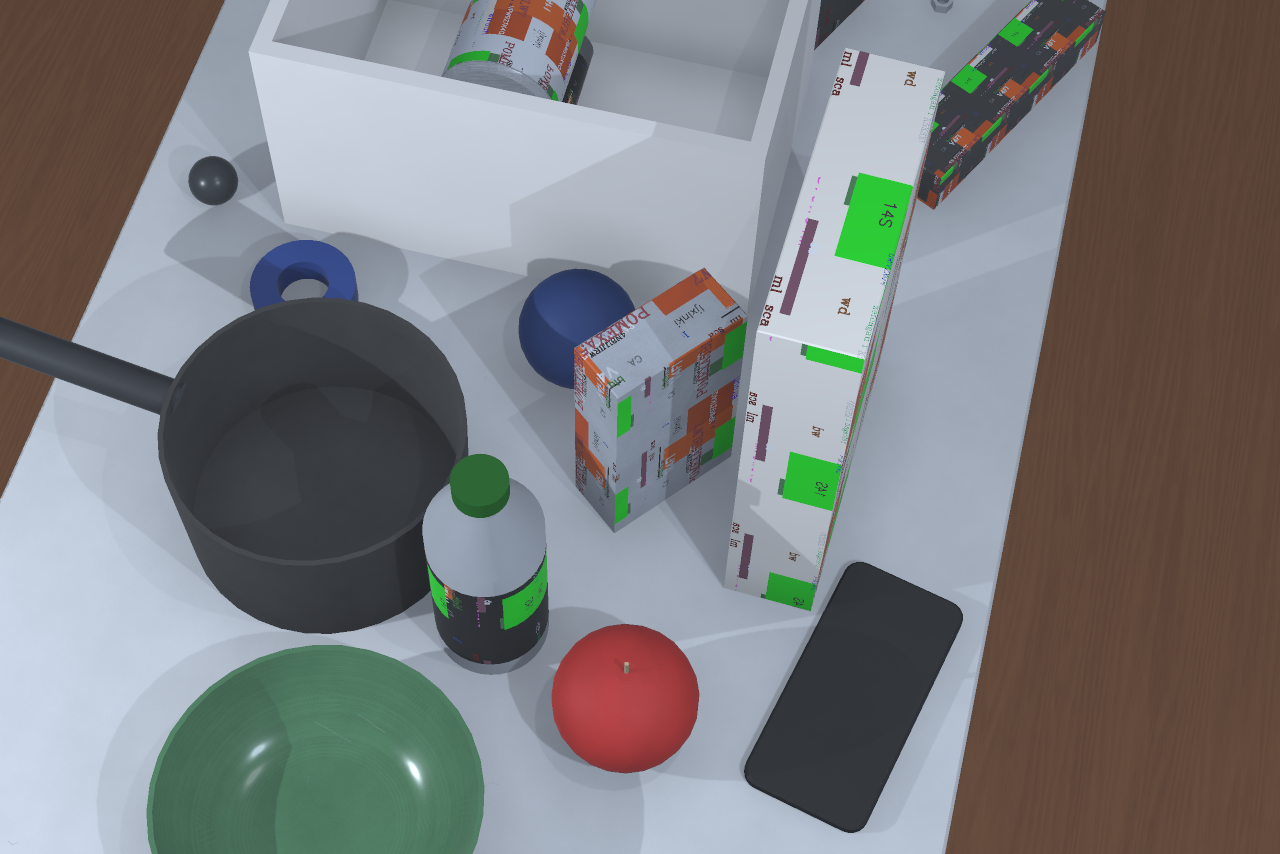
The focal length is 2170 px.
Relative to the camera, the box at [1004, 87] sits at a depth of 5 feet.
As the crow flies, pixel [1057, 797] to pixel [372, 48] is 3 feet.
As far as I can tell, the bottle at [487, 567] is 4 feet from the camera.
Going straight from pixel [1121, 298] to the pot at [294, 453] covers 4 feet.
